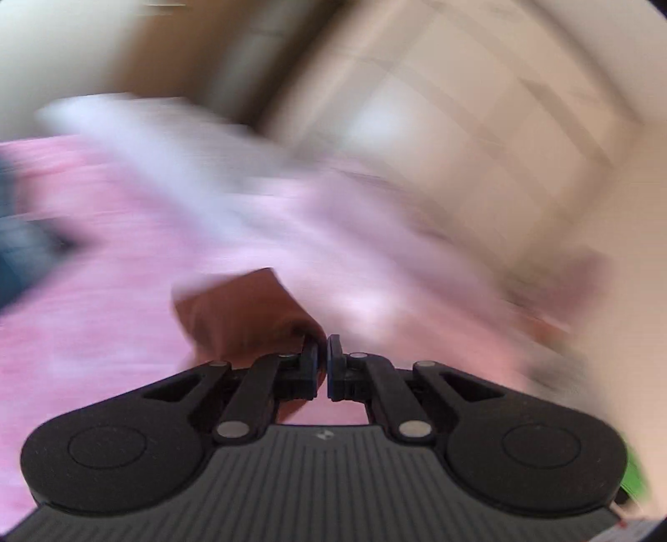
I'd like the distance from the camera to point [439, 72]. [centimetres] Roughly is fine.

about 156 cm

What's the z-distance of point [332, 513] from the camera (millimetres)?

about 40 mm

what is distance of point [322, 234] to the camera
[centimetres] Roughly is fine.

about 60 cm

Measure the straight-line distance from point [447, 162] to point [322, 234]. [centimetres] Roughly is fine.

about 159 cm

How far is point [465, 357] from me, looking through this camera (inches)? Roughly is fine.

about 24 in

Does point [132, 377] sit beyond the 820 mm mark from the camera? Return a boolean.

false

